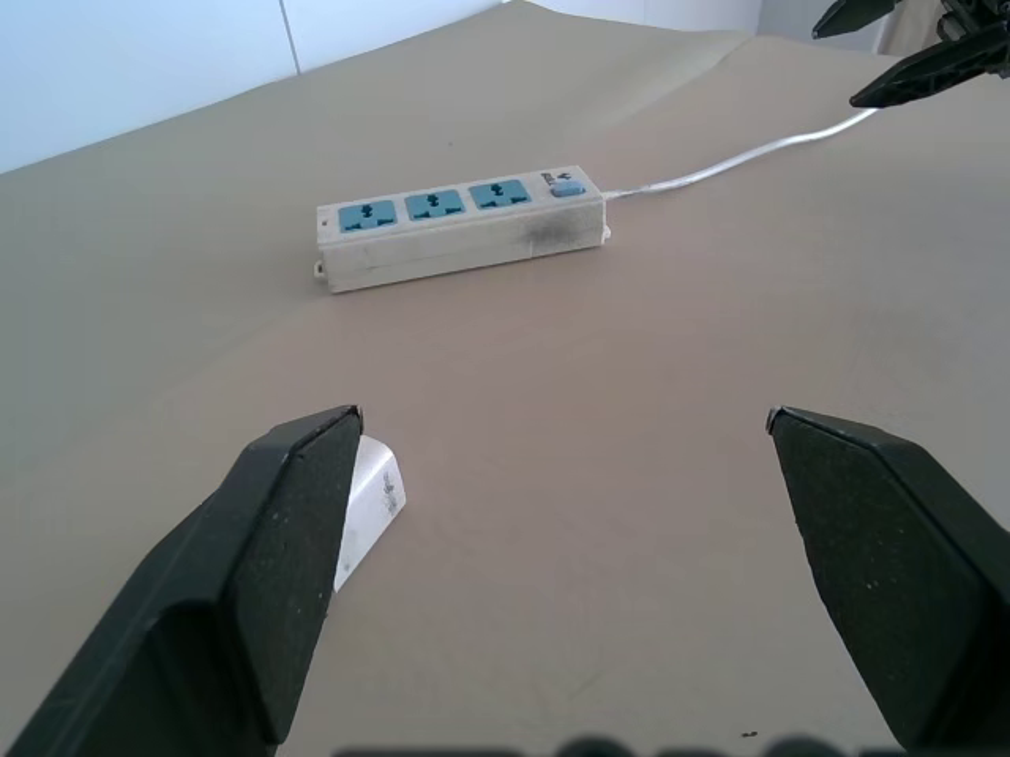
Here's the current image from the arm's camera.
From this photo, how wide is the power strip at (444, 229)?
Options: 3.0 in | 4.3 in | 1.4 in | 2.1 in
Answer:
2.1 in
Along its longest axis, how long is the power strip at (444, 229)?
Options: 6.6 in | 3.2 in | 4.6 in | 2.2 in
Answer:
6.6 in
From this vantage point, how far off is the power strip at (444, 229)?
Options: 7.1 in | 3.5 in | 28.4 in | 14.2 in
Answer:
14.2 in
